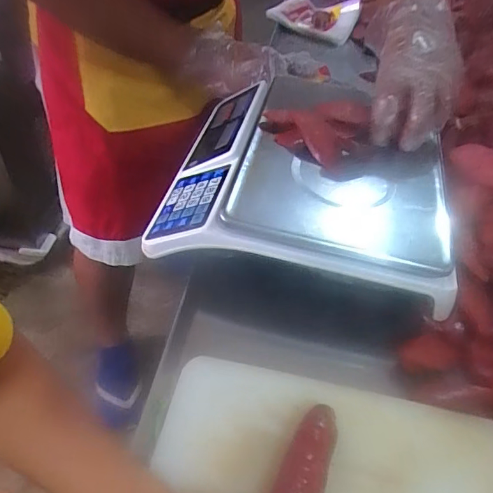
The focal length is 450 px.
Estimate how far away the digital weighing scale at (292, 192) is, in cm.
57.3
